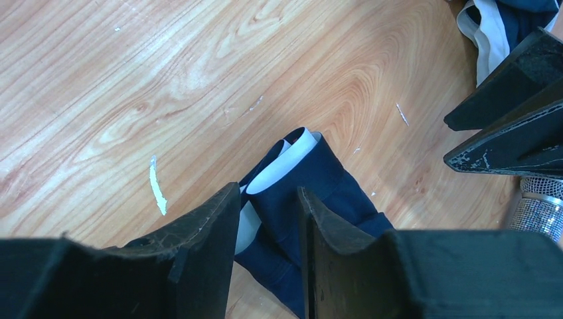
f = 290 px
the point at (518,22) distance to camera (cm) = 23.7
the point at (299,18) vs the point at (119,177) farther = point at (299,18)
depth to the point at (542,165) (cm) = 15.2
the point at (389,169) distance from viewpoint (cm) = 23.5
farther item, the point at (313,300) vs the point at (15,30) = point at (15,30)
